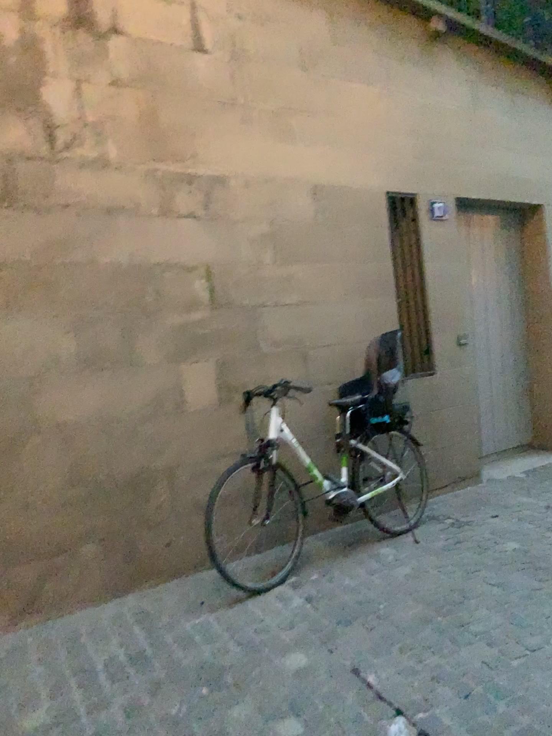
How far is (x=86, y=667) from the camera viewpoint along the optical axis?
8.43ft

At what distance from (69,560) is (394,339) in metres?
2.64

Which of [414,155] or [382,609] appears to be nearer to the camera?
[382,609]

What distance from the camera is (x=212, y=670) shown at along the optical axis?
249 cm

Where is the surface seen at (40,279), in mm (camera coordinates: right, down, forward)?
(-1194, -413, 3090)

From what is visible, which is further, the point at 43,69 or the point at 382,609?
the point at 43,69

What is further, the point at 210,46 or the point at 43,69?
the point at 210,46

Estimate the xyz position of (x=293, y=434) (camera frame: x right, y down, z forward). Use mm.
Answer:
(121, 485, 3967)

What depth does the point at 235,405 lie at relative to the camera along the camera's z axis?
12.3ft

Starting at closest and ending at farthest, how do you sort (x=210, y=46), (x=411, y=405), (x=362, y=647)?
1. (x=362, y=647)
2. (x=210, y=46)
3. (x=411, y=405)

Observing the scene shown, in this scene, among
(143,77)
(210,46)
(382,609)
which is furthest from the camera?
(210,46)

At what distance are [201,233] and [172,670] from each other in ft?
7.75

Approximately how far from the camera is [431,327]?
16.0ft

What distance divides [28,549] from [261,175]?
8.57 ft

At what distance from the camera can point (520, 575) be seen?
10.4ft

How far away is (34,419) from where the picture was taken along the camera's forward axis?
3027 millimetres

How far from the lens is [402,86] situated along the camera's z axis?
483cm

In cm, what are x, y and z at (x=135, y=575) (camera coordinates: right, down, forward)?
(-75, 116, 328)

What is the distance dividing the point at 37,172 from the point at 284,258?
161cm

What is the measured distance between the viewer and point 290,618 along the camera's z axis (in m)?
2.88

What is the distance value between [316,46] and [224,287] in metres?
2.00

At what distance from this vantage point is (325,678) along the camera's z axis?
7.82 feet

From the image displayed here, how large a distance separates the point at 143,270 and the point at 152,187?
1.62ft
